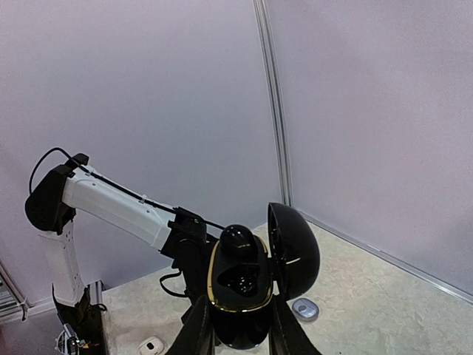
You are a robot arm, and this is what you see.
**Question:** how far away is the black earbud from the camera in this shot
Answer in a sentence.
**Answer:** Measured from the camera, the black earbud is 9.8 centimetres away.

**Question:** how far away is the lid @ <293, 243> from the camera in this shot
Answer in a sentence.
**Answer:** Measured from the camera, the lid @ <293, 243> is 9.0 centimetres away.

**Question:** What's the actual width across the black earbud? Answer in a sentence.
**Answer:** The black earbud is roughly 1.4 centimetres across.

